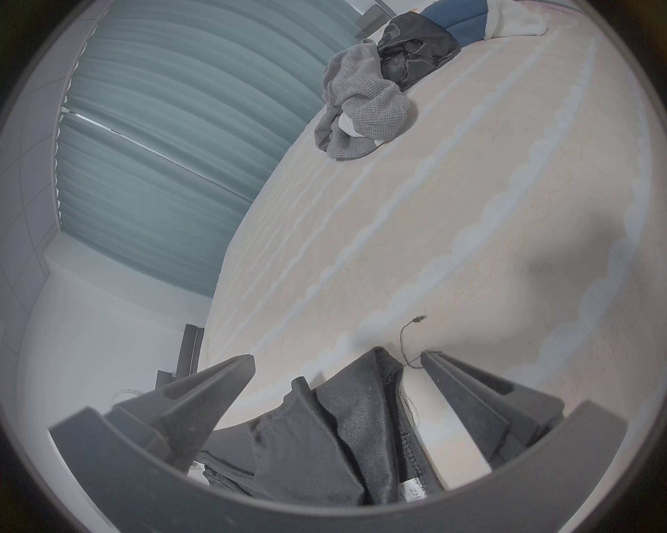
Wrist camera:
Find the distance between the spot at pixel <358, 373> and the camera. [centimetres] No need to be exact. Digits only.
11

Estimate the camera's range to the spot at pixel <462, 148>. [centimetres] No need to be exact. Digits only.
11

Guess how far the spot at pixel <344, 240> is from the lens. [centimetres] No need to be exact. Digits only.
19

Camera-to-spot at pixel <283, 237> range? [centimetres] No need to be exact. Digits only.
34

